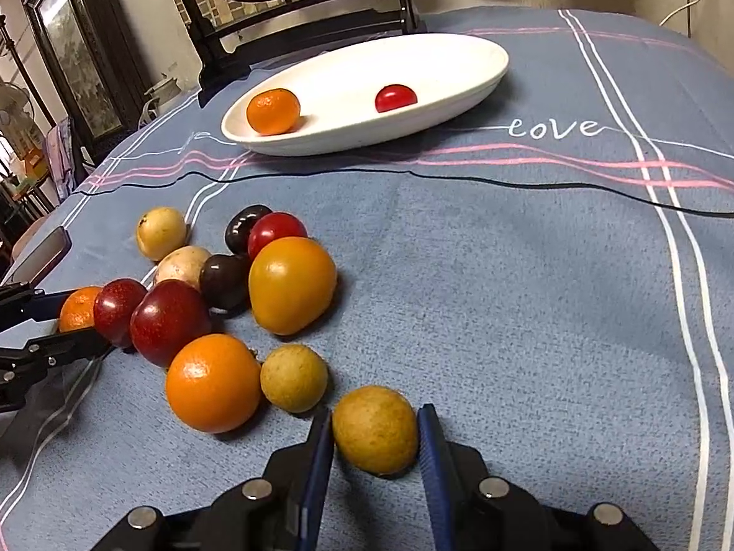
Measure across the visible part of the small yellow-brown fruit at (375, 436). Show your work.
True span ≈ 2.8 cm
Edges: (375, 385), (375, 476)
Span in the image = 476 − 385 = 91 px
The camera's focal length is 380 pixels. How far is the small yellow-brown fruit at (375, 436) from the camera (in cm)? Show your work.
Distance from the camera = focal length × true span ÷ span in the image = 380 × 2.8 ÷ 91 = 11.7 cm
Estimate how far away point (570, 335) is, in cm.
13.0
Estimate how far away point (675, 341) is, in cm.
11.3
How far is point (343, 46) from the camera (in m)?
0.499
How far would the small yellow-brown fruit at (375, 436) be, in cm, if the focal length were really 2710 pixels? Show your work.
Distance from the camera = focal length × true span ÷ span in the image = 2710 × 2.8 ÷ 91 = 83.4 cm
